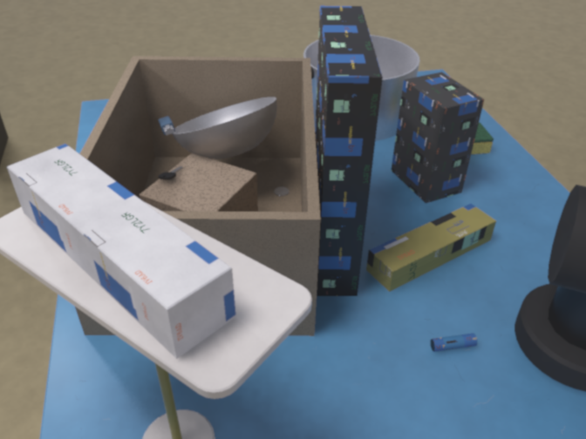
Is the box at 127,248 or is the battery at 453,342 the farther one from the camera?
A: the battery
B: the box
A
Is the spot at pixel 531,150 or is the spot at pixel 514,418 the farther one from the camera?
A: the spot at pixel 514,418
B: the spot at pixel 531,150
B
Is the spot at pixel 561,403 or is the spot at pixel 249,340 the farther one from the camera?
A: the spot at pixel 249,340
B: the spot at pixel 561,403
B
Is the spot at pixel 523,308 or is the spot at pixel 422,118 the farther one from the camera?
A: the spot at pixel 523,308
B: the spot at pixel 422,118
B
Is the spot at pixel 207,374 less than 50 centimeters away from where the picture was taken?
A: No
B: Yes
B
Work out how far the battery at 453,342 is from the box at 127,248.
A: 41 centimeters
B: 87 centimeters
C: 181 centimeters
A
